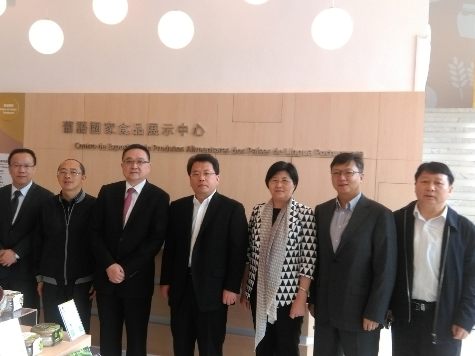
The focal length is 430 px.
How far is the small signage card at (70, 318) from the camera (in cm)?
205.9
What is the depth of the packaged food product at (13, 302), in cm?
209.6
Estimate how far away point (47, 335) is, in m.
1.988
